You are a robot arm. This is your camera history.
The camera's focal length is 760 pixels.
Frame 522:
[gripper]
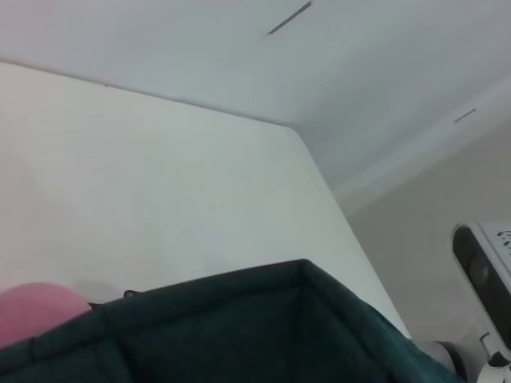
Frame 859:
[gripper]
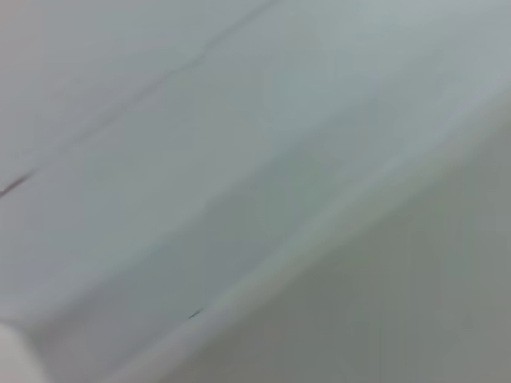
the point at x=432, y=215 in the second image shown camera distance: 1.435 meters
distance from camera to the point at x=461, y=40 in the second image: 0.906 meters
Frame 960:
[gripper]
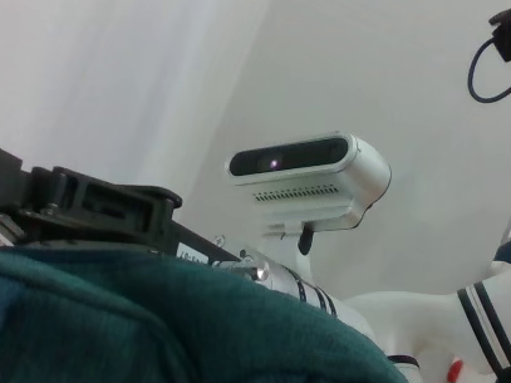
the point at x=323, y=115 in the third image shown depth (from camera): 1.490 meters
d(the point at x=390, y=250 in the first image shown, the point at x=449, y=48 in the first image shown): 0.731 meters
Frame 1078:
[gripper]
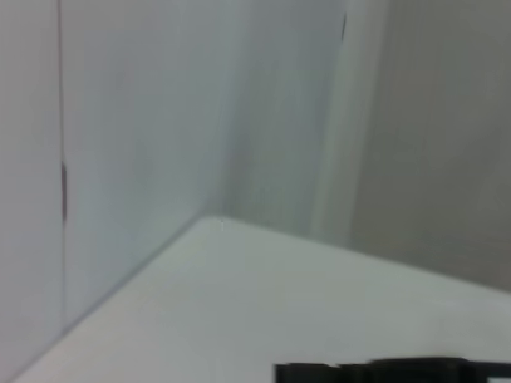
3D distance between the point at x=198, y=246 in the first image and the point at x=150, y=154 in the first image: 0.080 meters
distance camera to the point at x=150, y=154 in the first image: 0.588 meters
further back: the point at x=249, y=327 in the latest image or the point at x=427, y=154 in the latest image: the point at x=427, y=154 in the latest image
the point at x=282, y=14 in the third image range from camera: 1.472 meters
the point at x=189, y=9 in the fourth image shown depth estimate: 0.663 meters
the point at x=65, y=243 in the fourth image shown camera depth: 0.576 meters
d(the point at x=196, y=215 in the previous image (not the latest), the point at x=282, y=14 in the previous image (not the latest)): 0.420 meters
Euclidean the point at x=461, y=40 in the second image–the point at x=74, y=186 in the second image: 0.505 meters
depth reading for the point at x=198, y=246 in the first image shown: 0.577 meters
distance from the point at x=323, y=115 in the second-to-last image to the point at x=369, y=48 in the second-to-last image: 0.154 meters
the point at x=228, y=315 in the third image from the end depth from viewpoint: 1.396 meters
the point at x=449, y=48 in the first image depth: 0.887 meters
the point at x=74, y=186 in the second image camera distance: 0.640 meters
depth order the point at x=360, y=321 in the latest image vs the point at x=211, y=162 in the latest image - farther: the point at x=211, y=162 in the latest image
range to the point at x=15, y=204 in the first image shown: 0.435 meters
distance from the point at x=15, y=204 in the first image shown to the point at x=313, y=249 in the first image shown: 0.379 meters
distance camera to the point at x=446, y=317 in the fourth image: 0.710 meters
